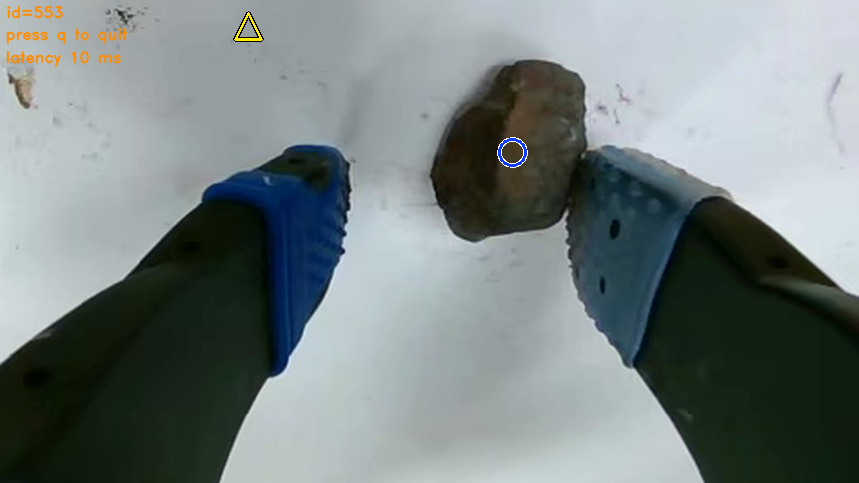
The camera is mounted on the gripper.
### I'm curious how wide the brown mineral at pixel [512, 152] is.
2.2 centimeters.

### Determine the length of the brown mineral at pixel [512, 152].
3.2 centimeters.

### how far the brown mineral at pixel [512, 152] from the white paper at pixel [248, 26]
4.5 centimeters.

